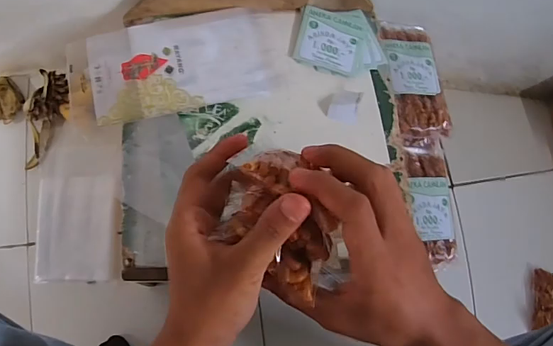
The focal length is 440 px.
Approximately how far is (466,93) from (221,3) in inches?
22.95

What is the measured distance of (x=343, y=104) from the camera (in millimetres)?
617

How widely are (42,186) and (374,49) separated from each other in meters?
0.616

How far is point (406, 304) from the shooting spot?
0.859 feet

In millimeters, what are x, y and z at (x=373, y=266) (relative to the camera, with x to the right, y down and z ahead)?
(58, 53, 246)

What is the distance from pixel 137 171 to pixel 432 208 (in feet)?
1.481

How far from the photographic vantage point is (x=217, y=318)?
0.254m

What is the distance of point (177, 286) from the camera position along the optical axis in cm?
26.6

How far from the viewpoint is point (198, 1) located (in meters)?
0.614

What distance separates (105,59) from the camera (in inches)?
23.12

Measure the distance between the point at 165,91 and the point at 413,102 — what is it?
392mm

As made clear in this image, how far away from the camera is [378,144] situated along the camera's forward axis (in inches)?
23.93

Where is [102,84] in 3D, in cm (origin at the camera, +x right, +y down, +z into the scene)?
(-23.9, -12.9, 56.8)

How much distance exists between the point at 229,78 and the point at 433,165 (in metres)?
0.363

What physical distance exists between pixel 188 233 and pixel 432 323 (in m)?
0.177

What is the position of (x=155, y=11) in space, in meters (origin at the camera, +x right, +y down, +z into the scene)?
(-0.174, -0.251, 0.616)

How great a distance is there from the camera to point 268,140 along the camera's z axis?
0.594 metres

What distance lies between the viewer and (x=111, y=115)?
56.8 cm
